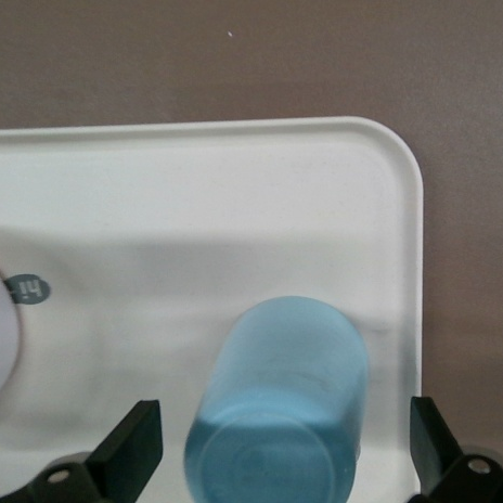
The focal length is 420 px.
### Gripper-to-tray seen at [157, 231] alignment offset, please. Give it in millimetres. Use a full sentence.
For a straight-on approach to the tray seen at [157, 231], shift the end effector 67 mm left and 66 mm up.

### What's the forward offset of the tray seen at [157, 231] from the fingertips along the tool axis in millimetres? Use a full sentence.
Along where the gripper points, the separation between its tips and the tray seen at [157, 231] is 49 mm.

### how far left or right do the fingers have to go to be in line with the light blue cup seen at [273, 438]
Give it in millimetres. Use a full sentence.
Compared with the fingertips, the light blue cup seen at [273, 438] sits off to the side by 1 mm left.

### Estimate the distance from the camera to the light blue cup seen at [273, 438]. Give it in millimetres. Use a full sentence.
The camera is separated from the light blue cup seen at [273, 438] by 117 mm.

